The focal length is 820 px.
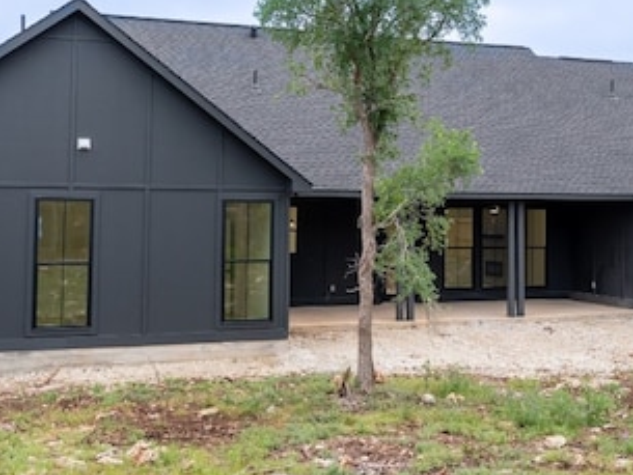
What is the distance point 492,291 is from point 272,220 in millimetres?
7690

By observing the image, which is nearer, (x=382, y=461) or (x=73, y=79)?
(x=382, y=461)

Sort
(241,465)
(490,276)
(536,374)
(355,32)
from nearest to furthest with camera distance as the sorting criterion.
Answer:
1. (241,465)
2. (355,32)
3. (536,374)
4. (490,276)

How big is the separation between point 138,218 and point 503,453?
659 cm

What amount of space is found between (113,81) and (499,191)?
301 inches

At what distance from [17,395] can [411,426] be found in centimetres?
465

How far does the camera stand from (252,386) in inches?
389

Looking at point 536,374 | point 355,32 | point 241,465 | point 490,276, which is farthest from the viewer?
point 490,276

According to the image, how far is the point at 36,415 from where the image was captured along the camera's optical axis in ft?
28.0

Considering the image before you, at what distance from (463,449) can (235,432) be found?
6.93 feet

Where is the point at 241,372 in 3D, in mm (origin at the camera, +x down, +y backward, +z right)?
(1737, -10987, -962)

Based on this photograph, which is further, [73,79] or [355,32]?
[73,79]

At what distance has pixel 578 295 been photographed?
18.8m

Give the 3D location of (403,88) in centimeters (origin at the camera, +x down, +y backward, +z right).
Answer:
(-176, -947, 102)

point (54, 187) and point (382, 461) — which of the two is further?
point (54, 187)

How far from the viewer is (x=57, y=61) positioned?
11231 millimetres

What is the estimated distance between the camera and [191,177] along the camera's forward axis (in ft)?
38.8

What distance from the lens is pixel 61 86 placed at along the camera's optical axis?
443 inches

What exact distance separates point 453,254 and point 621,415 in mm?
10015

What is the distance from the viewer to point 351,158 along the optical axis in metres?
15.3

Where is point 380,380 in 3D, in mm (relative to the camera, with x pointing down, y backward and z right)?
(1686, -9930, 774)

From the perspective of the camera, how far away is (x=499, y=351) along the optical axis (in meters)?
12.4

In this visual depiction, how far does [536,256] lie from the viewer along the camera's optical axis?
18.9m
